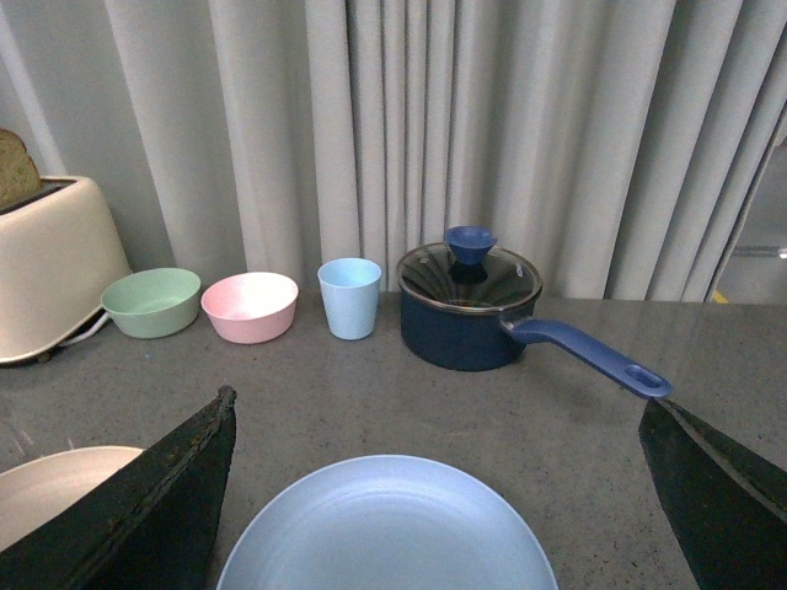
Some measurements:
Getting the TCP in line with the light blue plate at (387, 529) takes 1in left and 11in down.
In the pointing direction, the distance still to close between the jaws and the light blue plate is 6in.
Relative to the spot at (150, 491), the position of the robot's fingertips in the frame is higher.
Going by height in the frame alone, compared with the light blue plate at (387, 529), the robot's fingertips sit higher.
